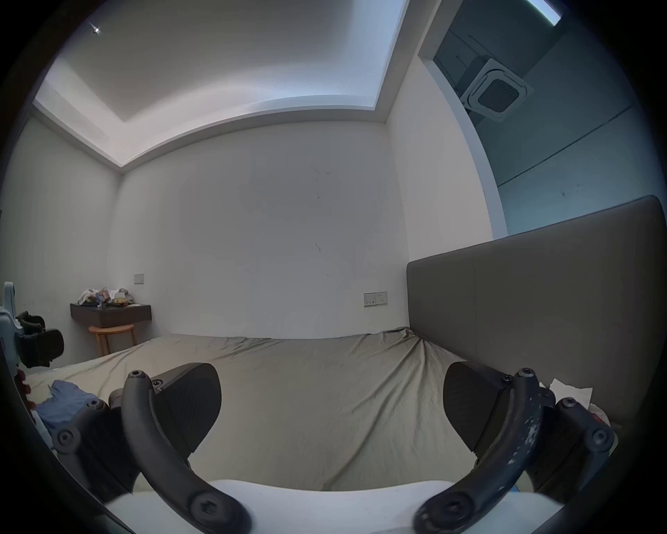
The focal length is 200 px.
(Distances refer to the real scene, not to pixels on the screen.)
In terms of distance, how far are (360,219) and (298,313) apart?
82.5cm

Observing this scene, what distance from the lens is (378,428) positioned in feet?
1.33

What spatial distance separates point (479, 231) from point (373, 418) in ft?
2.65

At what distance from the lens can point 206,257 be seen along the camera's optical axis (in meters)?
1.37

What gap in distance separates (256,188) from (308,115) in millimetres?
848

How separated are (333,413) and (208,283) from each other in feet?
4.42

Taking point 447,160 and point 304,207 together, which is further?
point 304,207

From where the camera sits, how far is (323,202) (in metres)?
1.45

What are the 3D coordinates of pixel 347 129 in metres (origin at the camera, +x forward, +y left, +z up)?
(1.530, -0.131, 1.270)

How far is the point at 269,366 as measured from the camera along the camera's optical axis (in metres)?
0.86

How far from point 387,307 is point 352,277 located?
345 millimetres

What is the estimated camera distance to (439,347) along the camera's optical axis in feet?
2.97

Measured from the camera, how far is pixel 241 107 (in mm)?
1402

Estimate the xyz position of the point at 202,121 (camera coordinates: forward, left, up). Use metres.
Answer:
(1.377, 1.377, 1.531)

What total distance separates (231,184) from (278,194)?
0.45 m

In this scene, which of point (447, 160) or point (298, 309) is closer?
point (447, 160)

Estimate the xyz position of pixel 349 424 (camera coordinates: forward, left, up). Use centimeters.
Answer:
(43.6, -4.5, -43.7)

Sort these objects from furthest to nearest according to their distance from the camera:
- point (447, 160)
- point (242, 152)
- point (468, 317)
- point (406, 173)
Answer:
point (242, 152) > point (406, 173) > point (447, 160) > point (468, 317)

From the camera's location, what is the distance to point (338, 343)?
1.21 metres

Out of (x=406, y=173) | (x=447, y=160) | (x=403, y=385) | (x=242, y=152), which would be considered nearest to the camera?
(x=403, y=385)

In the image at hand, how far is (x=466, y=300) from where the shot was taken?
2.302 feet

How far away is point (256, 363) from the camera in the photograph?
0.89m

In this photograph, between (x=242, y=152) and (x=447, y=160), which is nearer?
(x=447, y=160)
